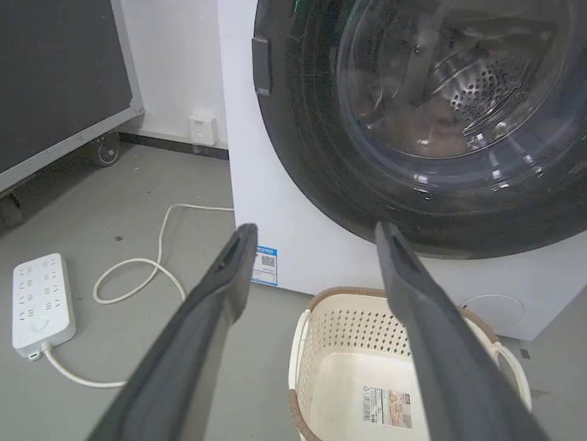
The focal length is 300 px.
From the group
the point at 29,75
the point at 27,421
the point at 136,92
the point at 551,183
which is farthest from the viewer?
the point at 136,92

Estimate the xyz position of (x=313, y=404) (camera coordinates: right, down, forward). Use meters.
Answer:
(0.033, 0.306, 0.498)

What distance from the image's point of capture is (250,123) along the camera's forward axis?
1.434 feet

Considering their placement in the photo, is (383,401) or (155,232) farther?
(155,232)

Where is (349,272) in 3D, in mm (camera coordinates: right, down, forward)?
(107, 101, 567)

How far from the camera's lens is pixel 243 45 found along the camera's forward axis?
37.2 cm

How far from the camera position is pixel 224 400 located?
1.673ft

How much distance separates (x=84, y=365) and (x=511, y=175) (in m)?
0.77

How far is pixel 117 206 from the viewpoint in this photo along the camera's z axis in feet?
3.08

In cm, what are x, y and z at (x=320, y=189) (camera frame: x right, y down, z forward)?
(3.9, -4.5, 43.5)

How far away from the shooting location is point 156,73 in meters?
1.05

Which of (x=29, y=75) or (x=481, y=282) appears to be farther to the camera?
(x=29, y=75)

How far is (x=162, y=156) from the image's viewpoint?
1.19m

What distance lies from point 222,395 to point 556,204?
0.57 meters

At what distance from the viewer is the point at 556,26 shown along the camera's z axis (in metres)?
0.29

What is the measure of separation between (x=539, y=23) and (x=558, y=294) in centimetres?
43.0

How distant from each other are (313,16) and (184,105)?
0.90 meters

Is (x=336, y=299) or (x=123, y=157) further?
(x=123, y=157)

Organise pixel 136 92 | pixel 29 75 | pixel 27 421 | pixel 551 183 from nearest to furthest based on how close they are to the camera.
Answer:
pixel 551 183 → pixel 27 421 → pixel 29 75 → pixel 136 92

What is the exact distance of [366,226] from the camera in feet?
1.46

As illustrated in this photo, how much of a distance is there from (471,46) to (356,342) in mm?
507

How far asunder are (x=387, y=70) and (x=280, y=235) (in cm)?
32.5

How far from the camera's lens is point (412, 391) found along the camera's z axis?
509mm
